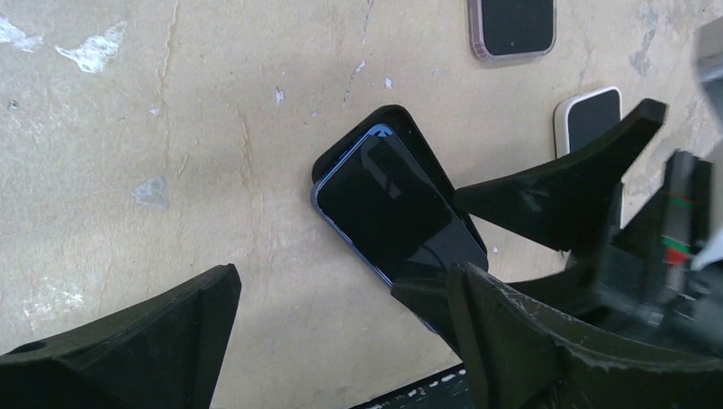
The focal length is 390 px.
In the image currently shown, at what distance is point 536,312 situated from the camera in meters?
0.093

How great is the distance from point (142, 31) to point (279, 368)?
208 millimetres

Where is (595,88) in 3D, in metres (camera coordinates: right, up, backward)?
(0.204, 0.101, -0.333)

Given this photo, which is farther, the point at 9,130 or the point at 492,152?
the point at 492,152

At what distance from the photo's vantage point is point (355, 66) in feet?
0.766

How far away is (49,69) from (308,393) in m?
0.236

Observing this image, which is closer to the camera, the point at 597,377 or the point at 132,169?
the point at 597,377

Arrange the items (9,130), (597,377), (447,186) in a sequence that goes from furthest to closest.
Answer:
(447,186) → (9,130) → (597,377)

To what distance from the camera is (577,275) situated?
5.16 inches

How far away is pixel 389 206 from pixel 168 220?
12.8 centimetres

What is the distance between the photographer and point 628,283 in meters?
0.114

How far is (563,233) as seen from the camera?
9.03 inches

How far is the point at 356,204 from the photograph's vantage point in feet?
0.784

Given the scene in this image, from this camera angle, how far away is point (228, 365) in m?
0.237

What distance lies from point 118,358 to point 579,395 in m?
0.084

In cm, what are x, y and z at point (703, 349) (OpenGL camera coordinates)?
(11.2, -4.8, -12.4)

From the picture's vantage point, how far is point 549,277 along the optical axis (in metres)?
0.145

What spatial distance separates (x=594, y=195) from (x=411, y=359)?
18.2cm

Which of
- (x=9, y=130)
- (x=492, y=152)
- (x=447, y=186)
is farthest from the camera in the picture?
(x=492, y=152)

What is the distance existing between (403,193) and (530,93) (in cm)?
14.1

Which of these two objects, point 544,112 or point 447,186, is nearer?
point 447,186

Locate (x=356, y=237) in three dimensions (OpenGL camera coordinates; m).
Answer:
(-0.003, -0.021, -0.246)

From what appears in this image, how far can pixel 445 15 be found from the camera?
0.253 metres
